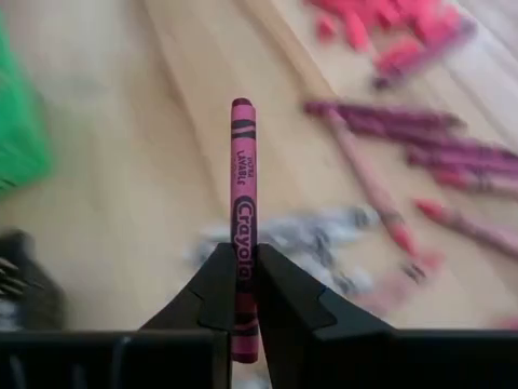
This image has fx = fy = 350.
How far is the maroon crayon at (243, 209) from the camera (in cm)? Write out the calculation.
Actual span ≈ 7.9 cm
Edges: (243, 98), (245, 363)
Span in pixels = √((245 - 243)² + (363 - 98)²) = 265 px
Depth = focal length × actual span / span in pixels = 350 × 7.9 / 265 = 10.4 cm
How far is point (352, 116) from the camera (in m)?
0.210
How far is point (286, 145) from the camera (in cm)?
21.1
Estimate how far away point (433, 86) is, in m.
0.216
